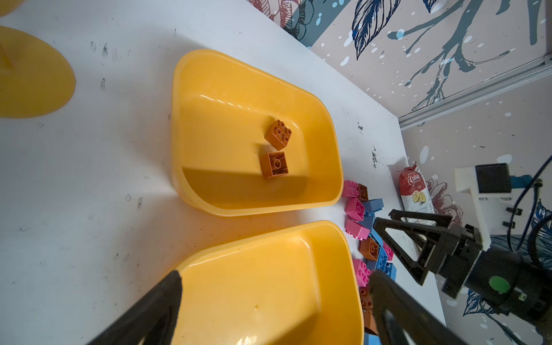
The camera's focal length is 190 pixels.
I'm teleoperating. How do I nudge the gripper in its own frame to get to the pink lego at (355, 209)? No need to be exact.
right by 16 cm; down by 16 cm; forward by 25 cm
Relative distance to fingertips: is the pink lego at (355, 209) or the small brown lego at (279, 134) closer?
the small brown lego
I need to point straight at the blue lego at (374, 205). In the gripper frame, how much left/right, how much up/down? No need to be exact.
right by 22 cm; down by 17 cm
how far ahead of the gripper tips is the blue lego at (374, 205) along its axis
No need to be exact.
28 cm
